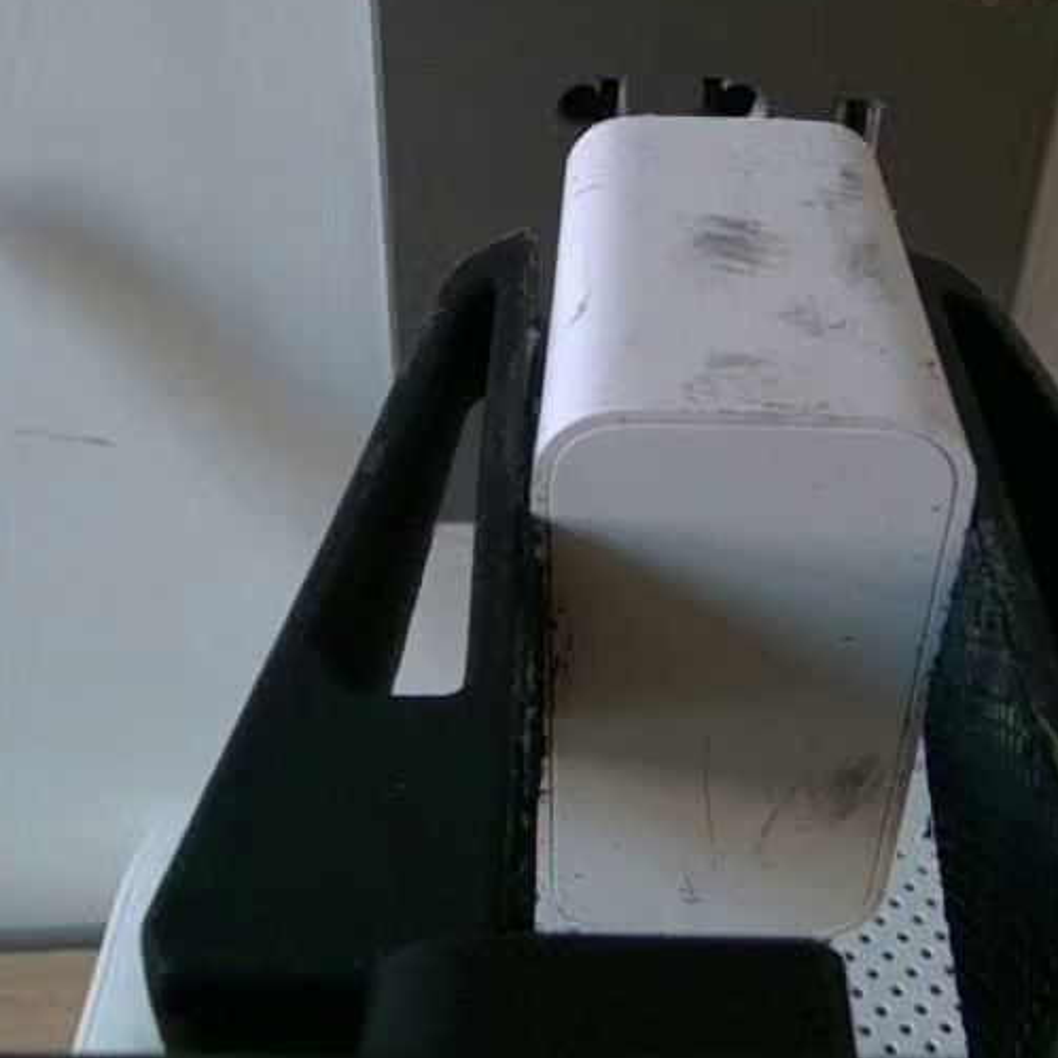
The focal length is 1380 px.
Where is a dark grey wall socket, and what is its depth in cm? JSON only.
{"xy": [719, 20], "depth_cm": 16.8}
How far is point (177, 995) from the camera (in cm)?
6.4
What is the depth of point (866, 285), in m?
0.103
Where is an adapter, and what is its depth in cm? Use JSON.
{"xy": [751, 501], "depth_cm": 9.3}
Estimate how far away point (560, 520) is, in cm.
9.4
